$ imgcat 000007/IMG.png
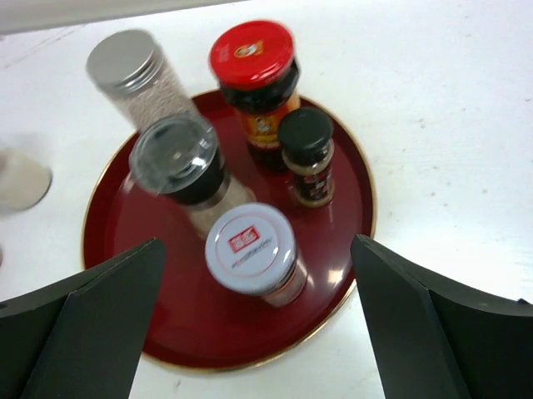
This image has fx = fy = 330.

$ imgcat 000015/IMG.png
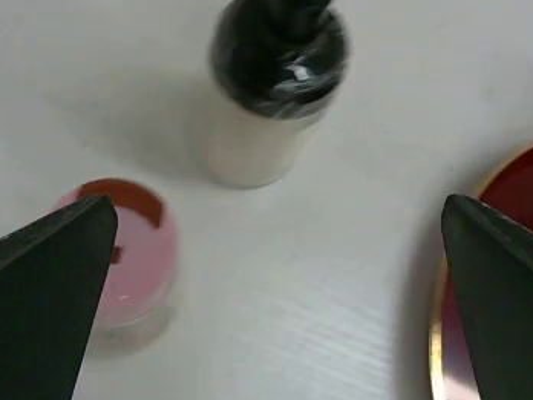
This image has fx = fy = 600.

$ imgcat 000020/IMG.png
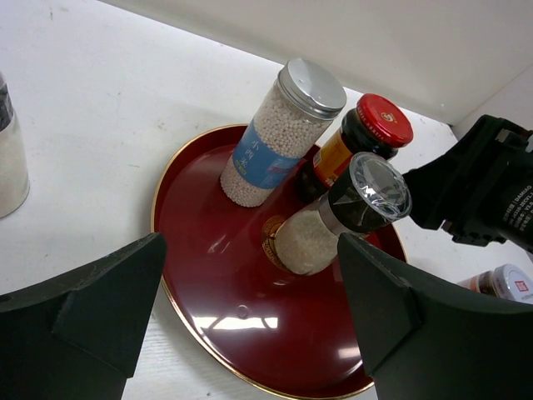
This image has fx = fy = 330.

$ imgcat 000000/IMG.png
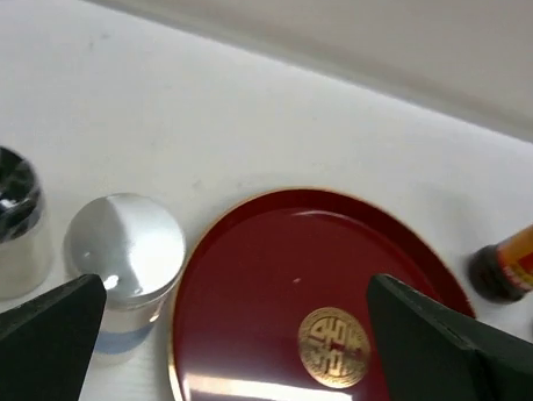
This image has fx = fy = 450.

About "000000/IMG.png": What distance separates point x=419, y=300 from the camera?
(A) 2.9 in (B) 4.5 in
(B)
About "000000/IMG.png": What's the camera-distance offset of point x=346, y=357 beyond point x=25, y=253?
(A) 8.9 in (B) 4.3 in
(B)
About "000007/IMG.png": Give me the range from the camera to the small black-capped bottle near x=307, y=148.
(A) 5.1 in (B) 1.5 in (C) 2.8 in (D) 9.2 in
(D)
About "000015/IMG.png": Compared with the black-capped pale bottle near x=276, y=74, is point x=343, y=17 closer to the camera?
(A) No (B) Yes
(A)
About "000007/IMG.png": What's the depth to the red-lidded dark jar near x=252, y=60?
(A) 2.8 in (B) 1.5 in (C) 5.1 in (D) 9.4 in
(D)
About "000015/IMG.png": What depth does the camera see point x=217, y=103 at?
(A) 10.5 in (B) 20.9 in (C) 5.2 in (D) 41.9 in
(A)
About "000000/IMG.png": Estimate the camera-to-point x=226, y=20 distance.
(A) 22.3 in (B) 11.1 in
(A)
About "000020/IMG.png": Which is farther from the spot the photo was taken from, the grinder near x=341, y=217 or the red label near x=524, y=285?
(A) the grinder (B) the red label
(B)
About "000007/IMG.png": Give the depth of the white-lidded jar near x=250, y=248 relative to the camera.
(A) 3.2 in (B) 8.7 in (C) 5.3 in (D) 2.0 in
(B)
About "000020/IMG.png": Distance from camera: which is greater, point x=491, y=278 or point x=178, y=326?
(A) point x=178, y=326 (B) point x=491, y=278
(B)
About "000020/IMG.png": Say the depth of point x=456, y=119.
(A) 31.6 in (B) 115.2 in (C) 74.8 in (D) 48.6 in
(A)
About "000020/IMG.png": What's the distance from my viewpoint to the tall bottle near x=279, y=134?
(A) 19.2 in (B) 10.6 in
(B)
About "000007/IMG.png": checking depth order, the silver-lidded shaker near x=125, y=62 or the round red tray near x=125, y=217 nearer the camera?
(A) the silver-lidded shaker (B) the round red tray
(A)
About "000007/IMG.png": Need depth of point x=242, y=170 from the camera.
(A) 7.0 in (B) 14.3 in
(B)
